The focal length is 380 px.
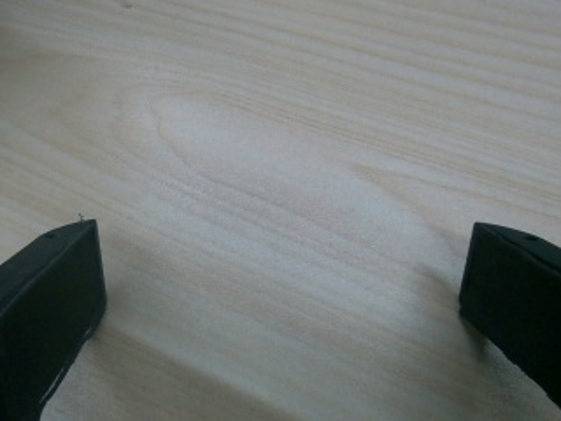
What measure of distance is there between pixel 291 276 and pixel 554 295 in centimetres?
5.6

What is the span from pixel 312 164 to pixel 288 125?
0.055 feet

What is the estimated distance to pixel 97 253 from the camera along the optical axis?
0.078 meters

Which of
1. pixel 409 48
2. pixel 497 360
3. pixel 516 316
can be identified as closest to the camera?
pixel 516 316

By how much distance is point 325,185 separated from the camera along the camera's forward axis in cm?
11.7

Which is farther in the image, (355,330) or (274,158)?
(274,158)

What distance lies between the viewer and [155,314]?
9.6 centimetres

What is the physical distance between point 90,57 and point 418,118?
11.9cm

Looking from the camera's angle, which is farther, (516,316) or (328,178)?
(328,178)

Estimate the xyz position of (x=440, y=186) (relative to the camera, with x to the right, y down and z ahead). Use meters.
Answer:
(0.048, -0.007, 0.120)

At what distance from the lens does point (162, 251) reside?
4.08 inches

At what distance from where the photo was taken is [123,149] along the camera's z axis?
118 mm

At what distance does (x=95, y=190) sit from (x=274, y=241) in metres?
0.056

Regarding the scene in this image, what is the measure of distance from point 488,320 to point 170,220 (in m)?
0.082

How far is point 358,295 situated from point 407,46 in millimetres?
99

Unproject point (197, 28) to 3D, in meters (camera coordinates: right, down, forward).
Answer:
(-0.033, -0.071, 0.145)

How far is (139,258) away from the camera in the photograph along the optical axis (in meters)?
0.102

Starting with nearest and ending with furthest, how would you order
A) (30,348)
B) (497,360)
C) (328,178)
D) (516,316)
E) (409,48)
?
1. (30,348)
2. (516,316)
3. (497,360)
4. (328,178)
5. (409,48)

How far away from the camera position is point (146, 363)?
90 millimetres

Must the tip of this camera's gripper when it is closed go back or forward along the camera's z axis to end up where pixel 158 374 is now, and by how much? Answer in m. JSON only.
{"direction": "back", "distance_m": 0.023}

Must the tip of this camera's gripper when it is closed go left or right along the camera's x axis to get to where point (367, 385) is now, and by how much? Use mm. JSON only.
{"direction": "right", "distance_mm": 22}

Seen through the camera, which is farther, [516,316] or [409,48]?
[409,48]

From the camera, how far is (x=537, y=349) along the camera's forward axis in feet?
0.242

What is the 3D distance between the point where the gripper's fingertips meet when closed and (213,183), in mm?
24

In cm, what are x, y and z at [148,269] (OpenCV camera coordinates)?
(-3.6, 1.6, 10.1)

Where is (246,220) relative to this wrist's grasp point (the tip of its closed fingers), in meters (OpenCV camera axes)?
(-0.009, -0.004, -0.003)

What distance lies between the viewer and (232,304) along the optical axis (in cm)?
9.9
